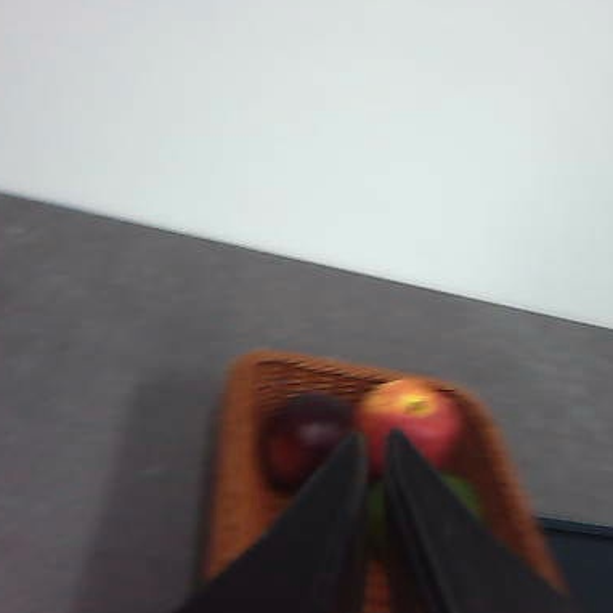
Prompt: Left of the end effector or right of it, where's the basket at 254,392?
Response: Measured against the claw, the basket at 254,392 lies left.

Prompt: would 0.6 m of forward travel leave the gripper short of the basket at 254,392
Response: nope

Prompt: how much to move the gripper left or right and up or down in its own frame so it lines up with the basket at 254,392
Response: It's 0.084 m to the left and 0.173 m down.

